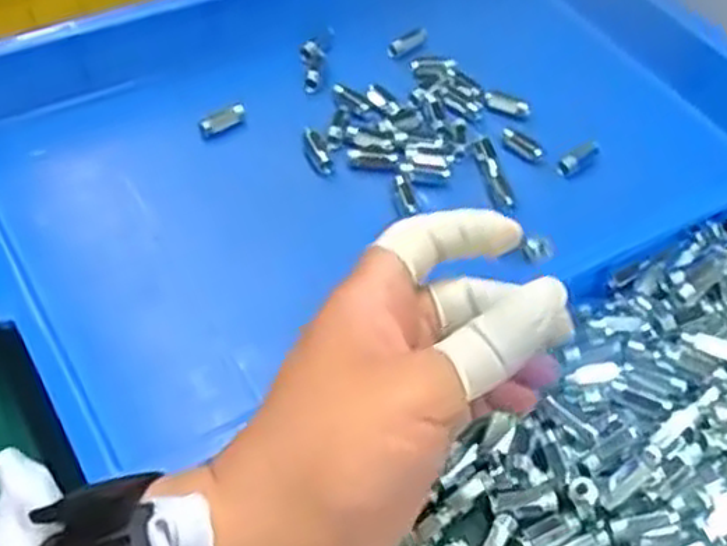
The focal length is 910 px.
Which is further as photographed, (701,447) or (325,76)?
(325,76)

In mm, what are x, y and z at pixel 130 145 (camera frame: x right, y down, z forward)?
(-131, -72, 521)

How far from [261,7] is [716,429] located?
14.27 inches

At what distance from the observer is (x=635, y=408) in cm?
39.1

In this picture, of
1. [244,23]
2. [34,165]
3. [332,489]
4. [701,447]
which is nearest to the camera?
[332,489]

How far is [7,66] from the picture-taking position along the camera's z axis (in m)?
0.51

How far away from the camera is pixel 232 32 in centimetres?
55.7

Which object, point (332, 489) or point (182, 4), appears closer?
point (332, 489)

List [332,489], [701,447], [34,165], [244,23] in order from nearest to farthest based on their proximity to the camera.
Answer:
[332,489], [701,447], [34,165], [244,23]

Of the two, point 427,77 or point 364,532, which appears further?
point 427,77

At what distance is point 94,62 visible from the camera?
1.755 feet

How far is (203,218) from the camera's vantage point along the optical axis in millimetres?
491

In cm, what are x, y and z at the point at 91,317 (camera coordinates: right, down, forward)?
(-12.9, 2.1, 44.2)

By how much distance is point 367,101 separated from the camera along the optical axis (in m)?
0.54

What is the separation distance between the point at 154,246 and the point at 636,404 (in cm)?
25.1

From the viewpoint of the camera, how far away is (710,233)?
46.4 centimetres

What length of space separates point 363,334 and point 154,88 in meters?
0.31

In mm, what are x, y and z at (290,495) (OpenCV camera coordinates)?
(-20, 63, 261)

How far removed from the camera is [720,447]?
1.207 ft

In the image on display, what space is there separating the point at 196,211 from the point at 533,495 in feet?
0.77

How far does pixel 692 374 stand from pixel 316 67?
0.30m

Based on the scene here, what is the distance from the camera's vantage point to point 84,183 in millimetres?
500

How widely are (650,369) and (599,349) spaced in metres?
0.03
